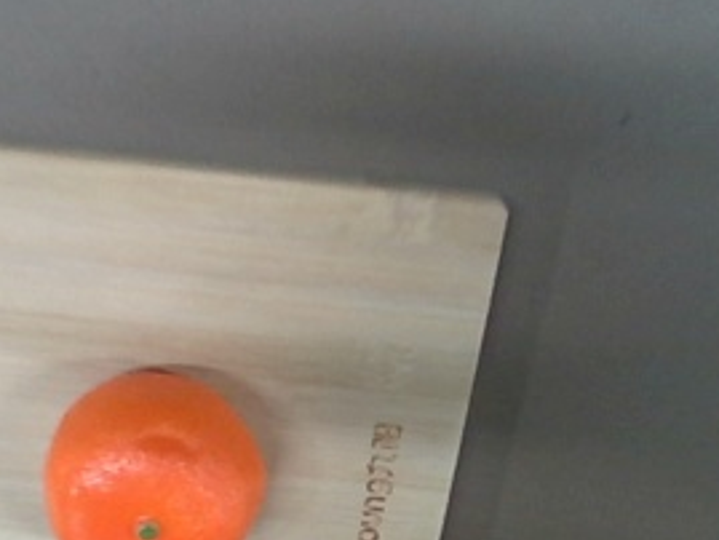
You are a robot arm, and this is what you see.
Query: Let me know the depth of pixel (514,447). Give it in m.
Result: 0.402 m
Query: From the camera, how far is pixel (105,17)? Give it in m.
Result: 0.341 m
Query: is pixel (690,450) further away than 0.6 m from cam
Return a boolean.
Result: False
